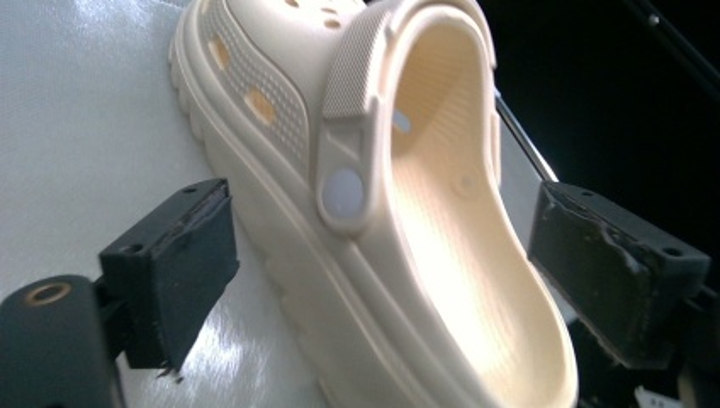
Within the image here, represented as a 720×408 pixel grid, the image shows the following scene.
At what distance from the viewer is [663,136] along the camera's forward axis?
2.388 feet

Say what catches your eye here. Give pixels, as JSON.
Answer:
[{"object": "clog", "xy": [399, 196]}]

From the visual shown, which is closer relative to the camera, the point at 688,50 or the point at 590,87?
the point at 688,50

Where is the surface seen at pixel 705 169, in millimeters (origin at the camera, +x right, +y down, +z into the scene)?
(660, -67, 699)

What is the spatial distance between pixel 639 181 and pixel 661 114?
135 mm

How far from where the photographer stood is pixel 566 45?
80.2cm

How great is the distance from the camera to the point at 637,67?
735mm

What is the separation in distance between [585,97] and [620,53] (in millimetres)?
101

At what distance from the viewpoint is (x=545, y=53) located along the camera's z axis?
0.829 metres

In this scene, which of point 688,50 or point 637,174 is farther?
point 637,174

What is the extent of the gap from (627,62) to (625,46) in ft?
0.100

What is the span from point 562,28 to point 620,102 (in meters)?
0.204

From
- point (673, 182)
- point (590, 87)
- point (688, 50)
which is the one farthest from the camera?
point (590, 87)

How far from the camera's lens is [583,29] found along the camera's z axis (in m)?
0.777

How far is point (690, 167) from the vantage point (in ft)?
2.333

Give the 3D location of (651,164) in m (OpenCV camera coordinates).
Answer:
(0.593, -0.082, 0.744)

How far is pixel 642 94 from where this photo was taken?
2.419ft

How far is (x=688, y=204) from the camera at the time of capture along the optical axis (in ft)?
2.367
